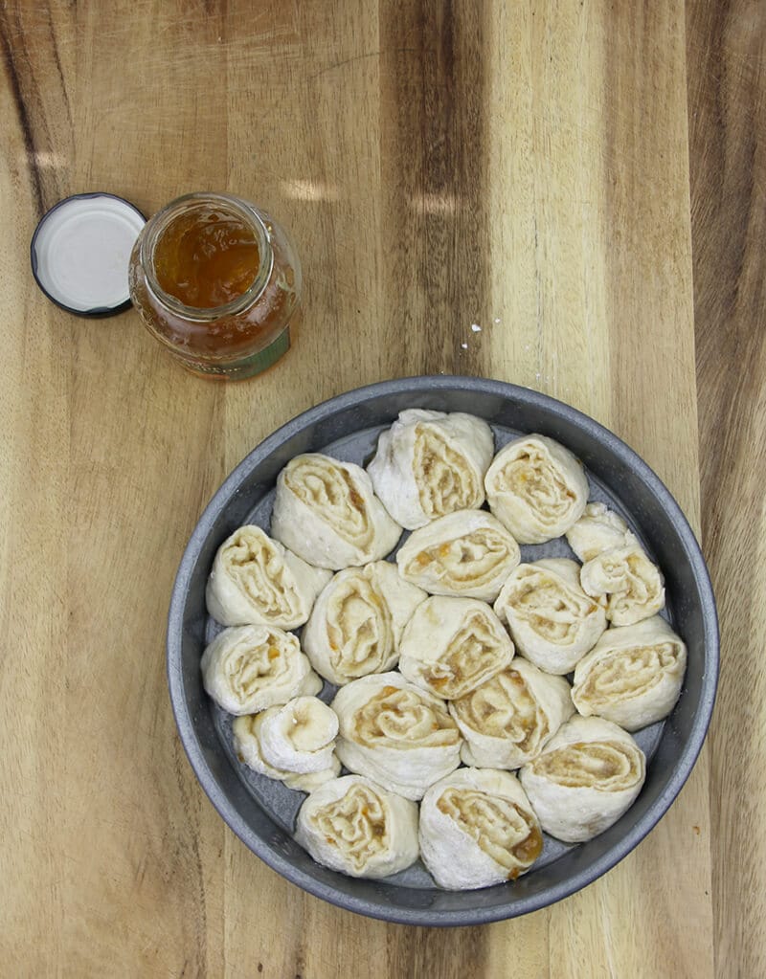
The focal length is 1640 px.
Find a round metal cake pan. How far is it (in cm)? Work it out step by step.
Location: (355, 442)
Edges: (226, 822), (653, 474)
Span in the image = sqrt((653 - 226)**2 + (822 - 474)**2) = 551 px
Physical span ~ 26.9 cm
Distance from the camera = focal length * physical span / span in the image = 1640 * 26.9 / 551 = 80.1 cm
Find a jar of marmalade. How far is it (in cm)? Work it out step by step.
Location: (216, 285)
Edges: (171, 201), (261, 369)
Span in the image = sqrt((261 - 171)**2 + (369 - 201)**2) = 191 px
Physical span ~ 9.2 cm
Distance from the camera = focal length * physical span / span in the image = 1640 * 9.2 / 191 = 79.0 cm
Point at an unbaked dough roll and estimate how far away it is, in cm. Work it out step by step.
Location: (331, 513)
Edges: (280, 476), (387, 553)
Span in the image = sqrt((387 - 280)**2 + (553 - 476)**2) = 132 px
Physical span ~ 6.6 cm
Distance from the camera = focal length * physical span / span in the image = 1640 * 6.6 / 132 = 82.0 cm
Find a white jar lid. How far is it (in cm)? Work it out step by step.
Location: (86, 253)
Edges: (75, 313), (98, 194)
Span in the image = sqrt((98 - 75)**2 + (313 - 194)**2) = 121 px
Physical span ~ 6.4 cm
Distance from the camera = focal length * physical span / span in the image = 1640 * 6.4 / 121 = 86.7 cm
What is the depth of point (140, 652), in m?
0.846
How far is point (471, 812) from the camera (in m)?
0.791
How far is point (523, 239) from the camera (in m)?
0.865
